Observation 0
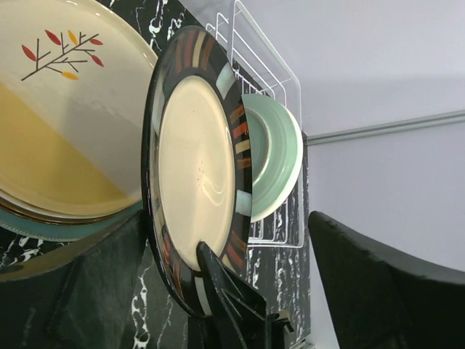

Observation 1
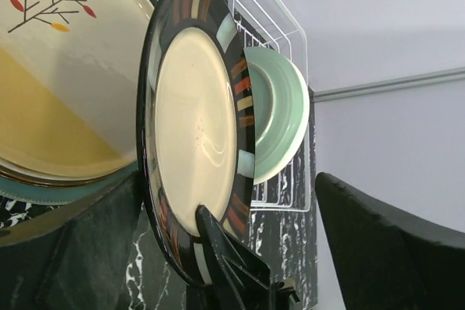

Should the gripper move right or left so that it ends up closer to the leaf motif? Left
